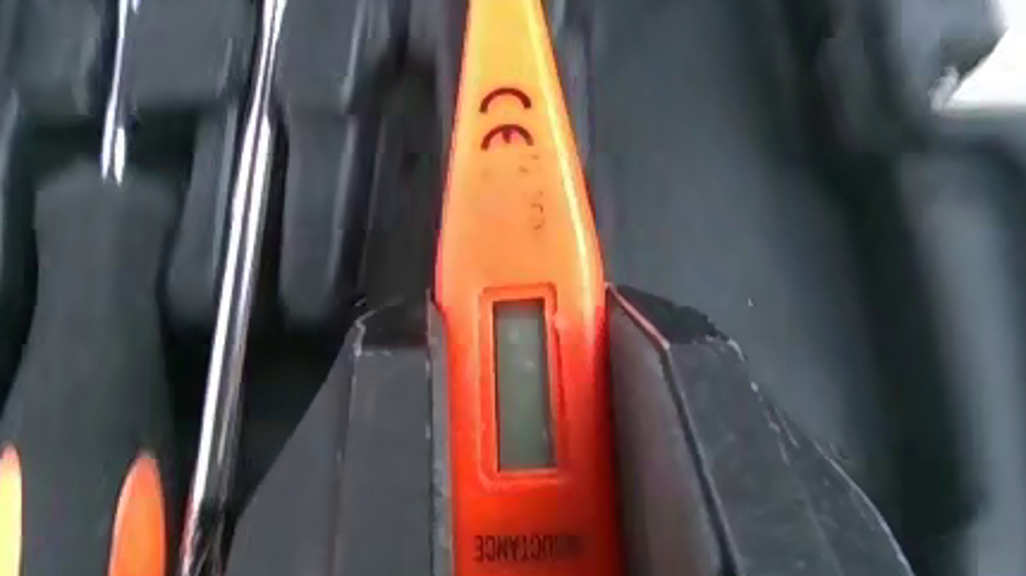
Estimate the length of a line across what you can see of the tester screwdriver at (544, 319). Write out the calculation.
Real size ≈ 1.5 cm
Edges: (444, 323), (604, 317)
Size in the image = √((604 - 444)² + (323 - 317)²) = 160 px
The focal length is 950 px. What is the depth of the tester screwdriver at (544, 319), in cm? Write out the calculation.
Distance from the camera = focal length × real size / size in the image = 950 × 1.5 / 160 = 8.9 cm
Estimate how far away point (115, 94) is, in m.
0.129
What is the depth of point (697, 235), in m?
0.122
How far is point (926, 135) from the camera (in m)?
0.109
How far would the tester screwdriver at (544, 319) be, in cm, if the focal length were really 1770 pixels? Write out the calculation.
Distance from the camera = focal length × real size / size in the image = 1770 × 1.5 / 160 = 16.6 cm
